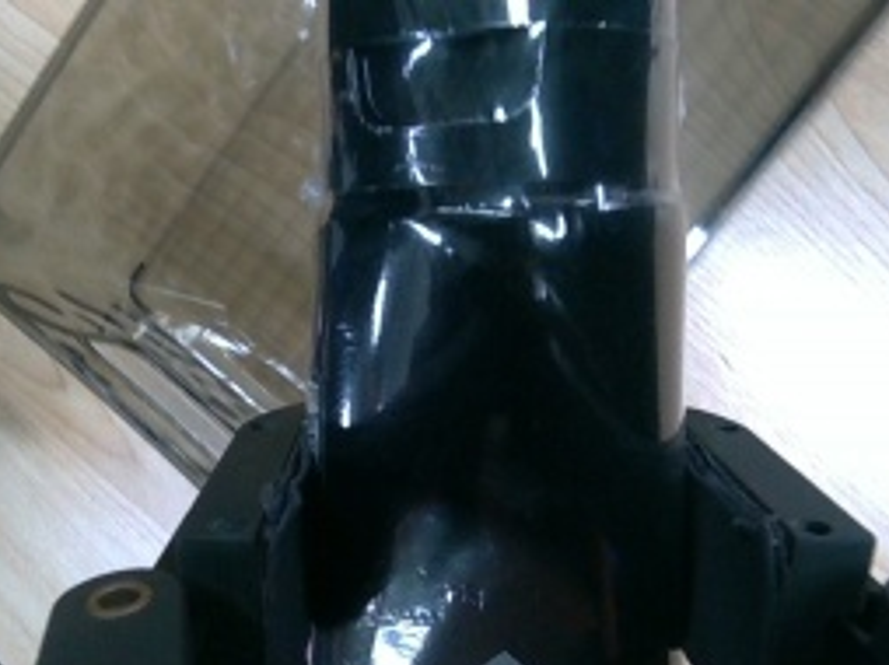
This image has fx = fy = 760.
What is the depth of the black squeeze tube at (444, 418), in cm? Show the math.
Physical size ≈ 4.0 cm
Edges: (309, 417), (680, 422)
Size in the image = √((680 - 309)² + (422 - 417)²) = 371 px
Depth = focal length × physical size / size in the image = 760 × 4.0 / 371 = 8.2 cm
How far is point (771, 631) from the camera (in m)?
0.07
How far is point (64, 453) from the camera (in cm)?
27.9
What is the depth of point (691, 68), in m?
0.22
